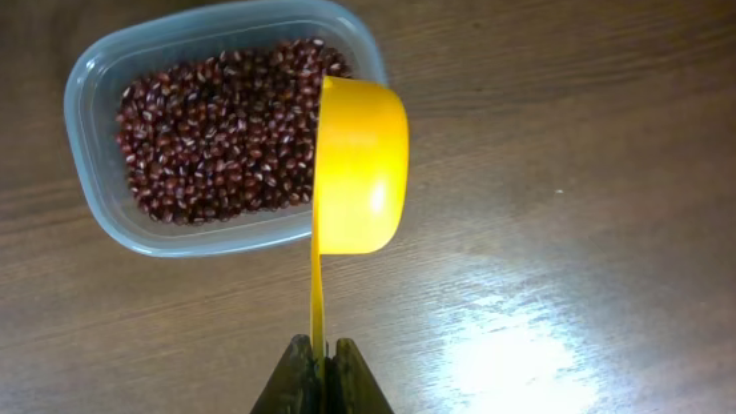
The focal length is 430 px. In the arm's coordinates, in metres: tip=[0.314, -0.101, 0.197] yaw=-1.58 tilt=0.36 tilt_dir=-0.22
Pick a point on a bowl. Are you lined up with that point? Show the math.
Bowl: at (189, 35)
Where the gripper would land: (307, 227)
Error right in the image ≈ -0.061 m
Error up in the image ≈ 0.107 m
Image right, in the arm's axes = (cos(yaw), sin(yaw)) = (cos(-1.58), sin(-1.58)) = (-0.009, -1.000)
Image up, in the arm's axes = (-sin(yaw), cos(yaw)) = (1.000, -0.009)
Move = error right · image right + error up · image up = -0.061 · (-0.009, -1.000) + 0.107 · (1.000, -0.009) = (0.108, 0.060) m
Goal = tip + move = (0.314, -0.101) + (0.108, 0.060) = (0.422, -0.041) m
Length of the move = √(0.108² + 0.060²) = 0.124 m
Lined up (within 0.02 m)? 0.124 ≥ 0.02, so no
